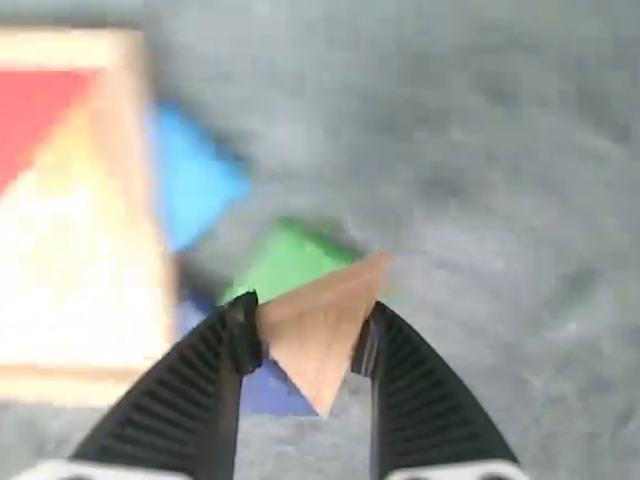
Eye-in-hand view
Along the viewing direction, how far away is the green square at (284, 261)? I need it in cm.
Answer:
15.5 cm
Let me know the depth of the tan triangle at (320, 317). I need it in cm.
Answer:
11.4 cm
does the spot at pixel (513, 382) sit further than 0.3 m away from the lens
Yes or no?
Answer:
no
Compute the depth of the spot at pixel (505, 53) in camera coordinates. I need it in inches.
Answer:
5.4 in
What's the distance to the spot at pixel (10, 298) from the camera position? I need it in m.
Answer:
0.170 m
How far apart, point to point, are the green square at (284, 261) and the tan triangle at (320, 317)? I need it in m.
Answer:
0.044 m
